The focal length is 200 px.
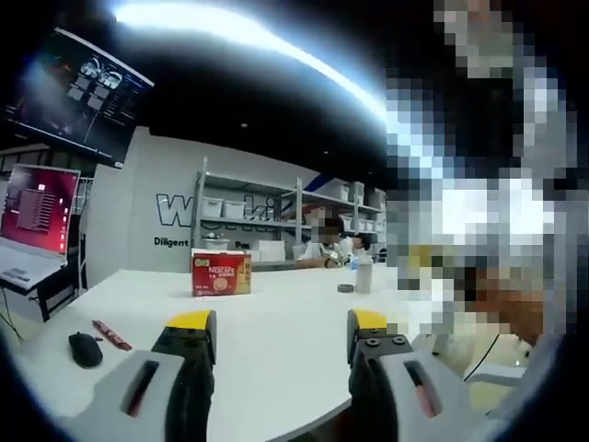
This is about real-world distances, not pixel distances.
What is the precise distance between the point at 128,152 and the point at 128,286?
2394 millimetres

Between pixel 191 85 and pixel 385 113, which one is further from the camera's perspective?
pixel 385 113

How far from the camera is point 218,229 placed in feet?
9.478

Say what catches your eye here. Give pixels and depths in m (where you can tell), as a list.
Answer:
- red screen (35, 212)
- red Nescafe coffee box (221, 273): 0.720 m
- black mouse (85, 349)
- small dark round lid (345, 288): 0.827 m
- thin red coffee sachet (110, 334)
- white table (276, 350): 0.334 m

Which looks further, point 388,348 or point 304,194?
point 304,194

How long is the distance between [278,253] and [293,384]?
2682 millimetres

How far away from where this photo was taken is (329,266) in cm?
175.1

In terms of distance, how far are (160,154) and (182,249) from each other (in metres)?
1.500

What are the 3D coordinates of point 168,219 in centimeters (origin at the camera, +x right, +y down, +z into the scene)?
(-171.9, -5.5, 245.5)

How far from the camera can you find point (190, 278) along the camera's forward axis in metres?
0.983

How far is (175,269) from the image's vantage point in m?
2.451

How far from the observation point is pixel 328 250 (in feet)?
6.066

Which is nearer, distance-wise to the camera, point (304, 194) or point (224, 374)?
point (224, 374)

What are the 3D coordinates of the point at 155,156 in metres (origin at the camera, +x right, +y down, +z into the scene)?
(-2.013, -1.023, 2.334)

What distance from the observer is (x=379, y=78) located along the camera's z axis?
1575 mm

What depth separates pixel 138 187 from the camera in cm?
217.8

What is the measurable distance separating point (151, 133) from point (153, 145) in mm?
207

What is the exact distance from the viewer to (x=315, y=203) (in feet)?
12.702
